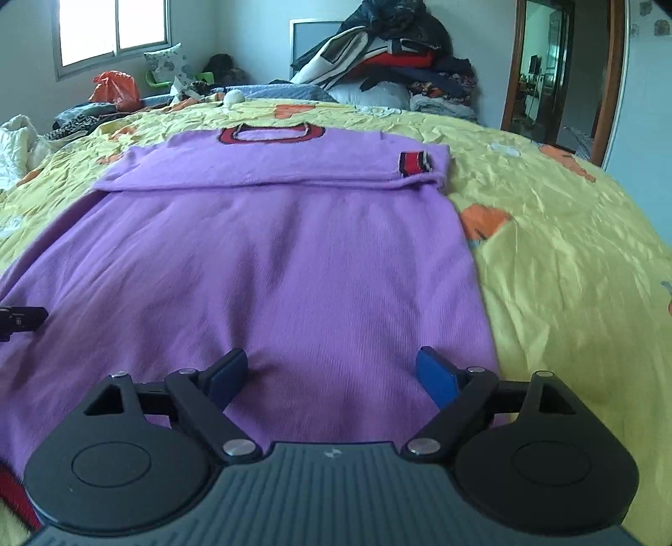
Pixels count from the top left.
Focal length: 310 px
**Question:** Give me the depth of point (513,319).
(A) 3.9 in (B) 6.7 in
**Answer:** B

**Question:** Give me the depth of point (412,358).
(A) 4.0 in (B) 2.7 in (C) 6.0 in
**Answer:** C

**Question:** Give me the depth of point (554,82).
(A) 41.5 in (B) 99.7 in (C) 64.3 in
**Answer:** B

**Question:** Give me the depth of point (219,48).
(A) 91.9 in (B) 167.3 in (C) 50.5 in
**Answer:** A

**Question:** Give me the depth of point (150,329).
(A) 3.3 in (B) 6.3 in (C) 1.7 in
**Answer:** B

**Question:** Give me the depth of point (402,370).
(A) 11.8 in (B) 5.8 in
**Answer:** B

